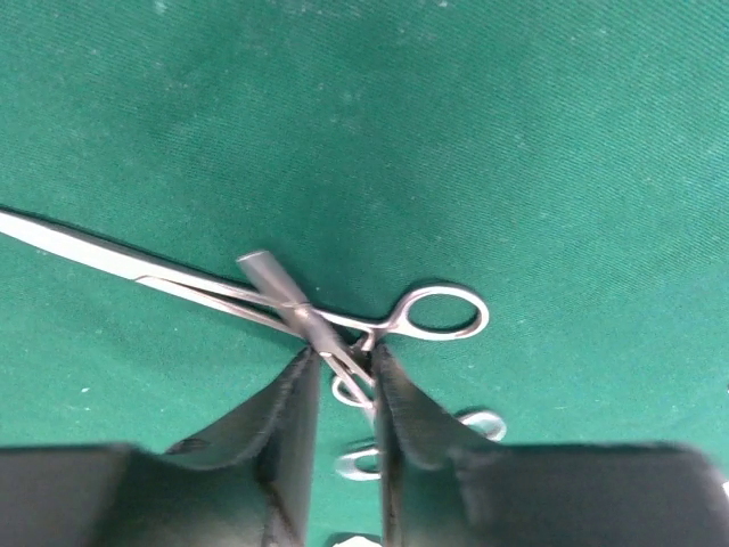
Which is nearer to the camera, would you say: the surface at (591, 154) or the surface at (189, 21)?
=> Comparing the surface at (591, 154) with the surface at (189, 21), the nearer to the camera is the surface at (189, 21).
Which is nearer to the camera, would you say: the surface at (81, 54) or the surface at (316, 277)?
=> Comparing the surface at (81, 54) with the surface at (316, 277), the nearer to the camera is the surface at (81, 54).
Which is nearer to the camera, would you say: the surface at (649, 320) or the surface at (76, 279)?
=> Comparing the surface at (649, 320) with the surface at (76, 279), the nearer to the camera is the surface at (76, 279).
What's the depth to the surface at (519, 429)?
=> The estimated depth of the surface at (519, 429) from the camera is 18.9 centimetres.
